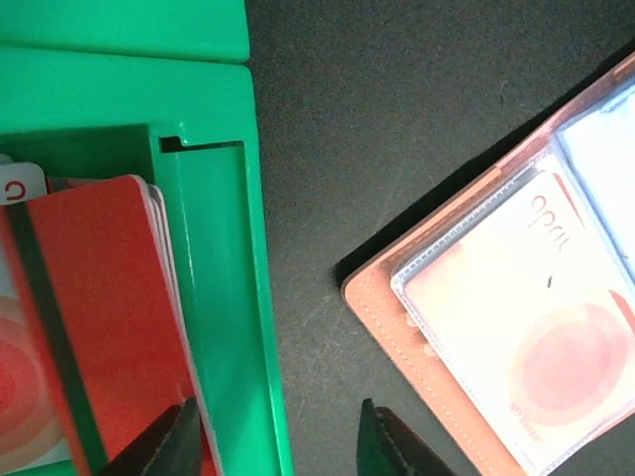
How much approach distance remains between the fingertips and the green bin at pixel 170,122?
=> Around 1.5 centimetres
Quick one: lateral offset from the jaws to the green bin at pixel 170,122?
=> Left 1.9 centimetres
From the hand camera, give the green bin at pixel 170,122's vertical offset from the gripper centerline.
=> Up 5.7 centimetres
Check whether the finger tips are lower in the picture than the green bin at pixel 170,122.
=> Yes
